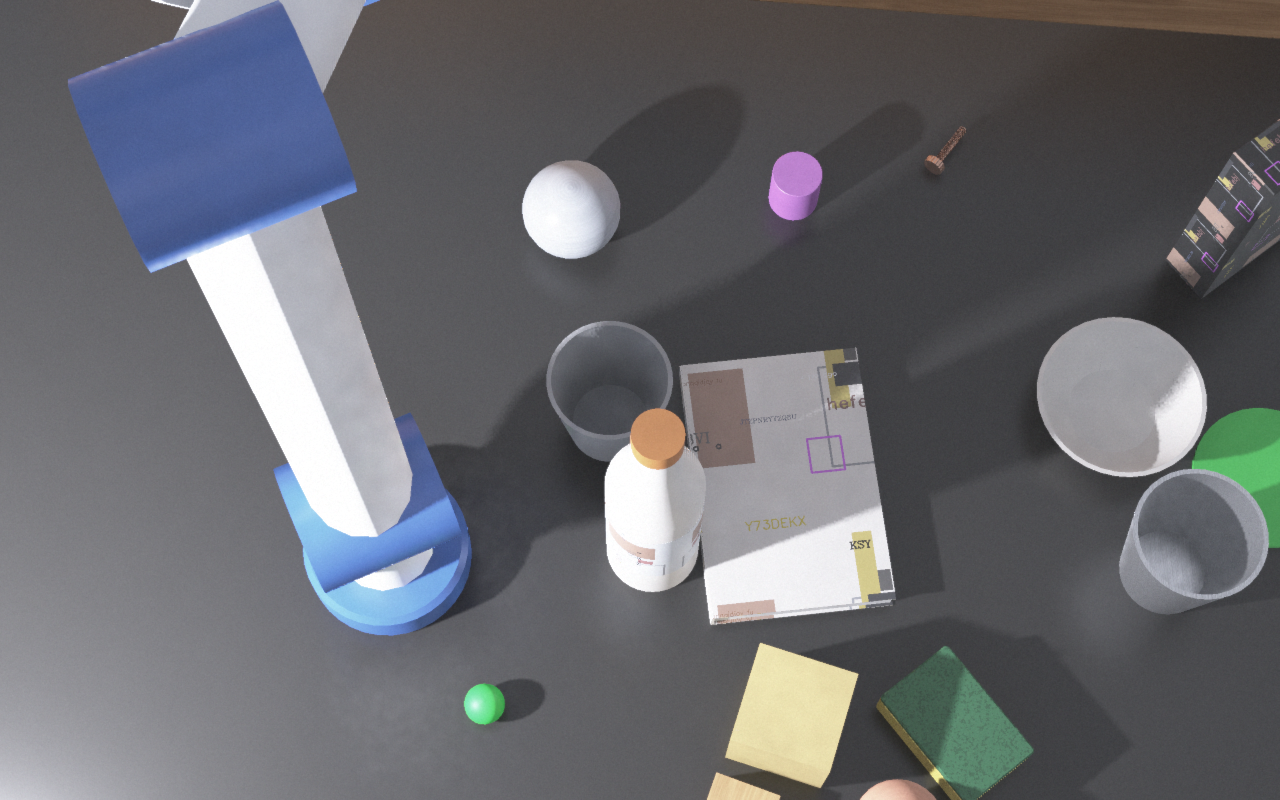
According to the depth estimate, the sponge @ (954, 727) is 1.2 meters from the camera.
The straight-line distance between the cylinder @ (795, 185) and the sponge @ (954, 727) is 0.4 meters.
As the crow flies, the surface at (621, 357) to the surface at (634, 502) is 0.2 meters.
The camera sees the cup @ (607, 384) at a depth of 1.3 meters.
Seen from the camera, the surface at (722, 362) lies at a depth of 1.3 meters.
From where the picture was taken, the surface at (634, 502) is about 1.2 meters away.
